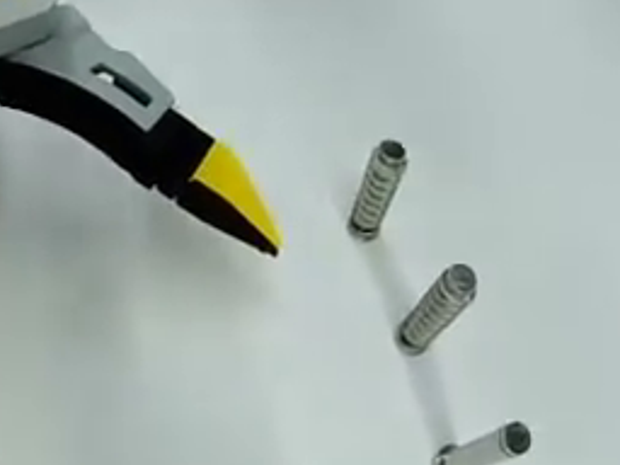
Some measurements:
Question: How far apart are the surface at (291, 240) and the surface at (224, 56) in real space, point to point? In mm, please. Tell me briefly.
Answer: Going straight from the surface at (291, 240) to the surface at (224, 56) covers 148 mm.

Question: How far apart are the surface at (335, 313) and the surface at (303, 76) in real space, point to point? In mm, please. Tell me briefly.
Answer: Going straight from the surface at (335, 313) to the surface at (303, 76) covers 162 mm.

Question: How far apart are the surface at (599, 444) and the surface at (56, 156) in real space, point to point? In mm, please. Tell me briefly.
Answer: Going straight from the surface at (599, 444) to the surface at (56, 156) covers 325 mm.

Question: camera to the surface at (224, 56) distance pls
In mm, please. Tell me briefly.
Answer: Looking through the camera, the surface at (224, 56) is about 322 mm away.

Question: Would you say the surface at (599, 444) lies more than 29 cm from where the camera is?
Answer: no

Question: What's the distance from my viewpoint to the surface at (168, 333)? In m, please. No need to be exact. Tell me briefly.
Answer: Seen from the camera, the surface at (168, 333) lies at a depth of 0.21 m.

